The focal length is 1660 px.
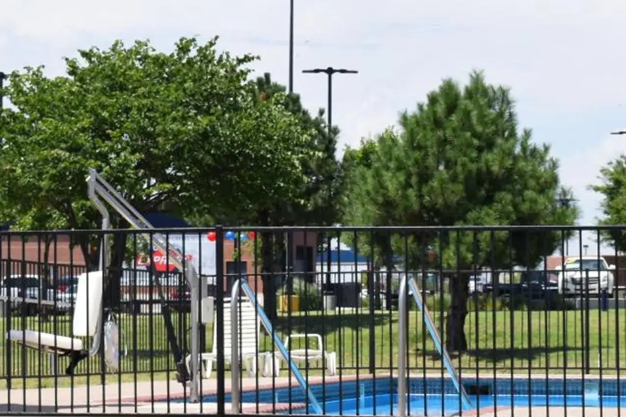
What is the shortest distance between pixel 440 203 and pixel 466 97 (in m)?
2.09

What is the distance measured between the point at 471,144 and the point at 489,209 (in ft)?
4.41

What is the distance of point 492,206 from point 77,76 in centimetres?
1156

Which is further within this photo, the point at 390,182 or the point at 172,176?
the point at 172,176

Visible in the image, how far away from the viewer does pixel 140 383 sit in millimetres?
19265

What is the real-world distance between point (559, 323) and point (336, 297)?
6.54ft

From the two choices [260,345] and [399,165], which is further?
[399,165]

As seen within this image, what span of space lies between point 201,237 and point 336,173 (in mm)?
40270

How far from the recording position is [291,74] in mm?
53561

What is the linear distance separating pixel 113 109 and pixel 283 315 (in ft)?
65.9

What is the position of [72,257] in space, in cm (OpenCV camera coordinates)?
(-242, 49, 1672)

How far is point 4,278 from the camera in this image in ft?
54.7

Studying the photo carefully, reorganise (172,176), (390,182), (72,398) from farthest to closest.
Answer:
1. (172,176)
2. (390,182)
3. (72,398)

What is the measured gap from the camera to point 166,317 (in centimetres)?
1692

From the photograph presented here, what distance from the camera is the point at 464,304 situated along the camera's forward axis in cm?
1492

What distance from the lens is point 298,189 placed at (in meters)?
39.3

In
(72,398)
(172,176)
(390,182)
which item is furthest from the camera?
(172,176)

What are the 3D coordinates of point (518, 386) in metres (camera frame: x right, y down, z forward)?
(2.02, 1.75, 16.23)

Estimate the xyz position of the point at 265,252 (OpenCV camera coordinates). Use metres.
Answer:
(-0.44, 0.40, 15.33)

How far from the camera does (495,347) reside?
14.8m

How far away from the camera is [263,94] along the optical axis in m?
47.4

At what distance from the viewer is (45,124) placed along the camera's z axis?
34.4m

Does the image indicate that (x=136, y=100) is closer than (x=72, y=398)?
No
